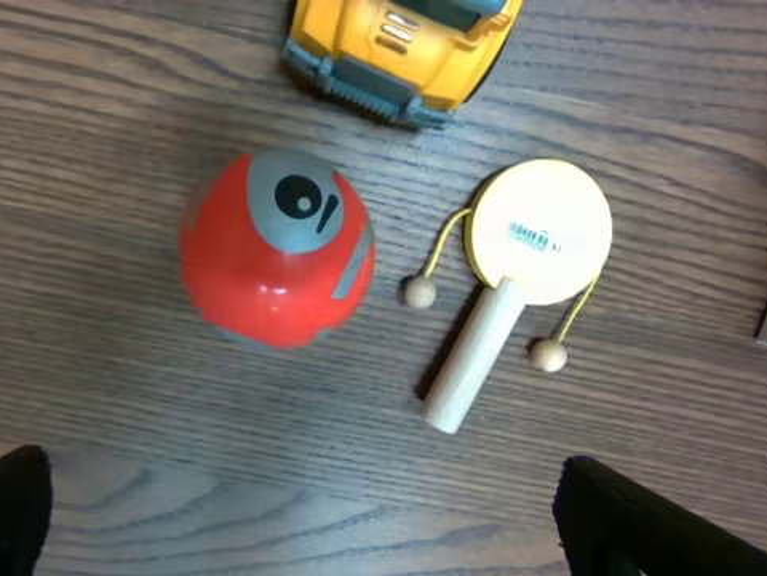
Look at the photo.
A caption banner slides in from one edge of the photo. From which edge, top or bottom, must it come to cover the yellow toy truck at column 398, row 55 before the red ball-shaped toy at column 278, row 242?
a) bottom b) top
b
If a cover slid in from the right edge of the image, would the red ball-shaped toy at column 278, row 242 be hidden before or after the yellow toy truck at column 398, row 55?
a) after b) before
a
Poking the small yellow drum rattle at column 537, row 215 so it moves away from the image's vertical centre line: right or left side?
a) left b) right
a
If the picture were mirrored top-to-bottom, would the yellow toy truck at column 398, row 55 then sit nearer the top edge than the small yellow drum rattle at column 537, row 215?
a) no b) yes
a
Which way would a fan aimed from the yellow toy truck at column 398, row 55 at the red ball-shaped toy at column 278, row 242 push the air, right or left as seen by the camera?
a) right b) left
b
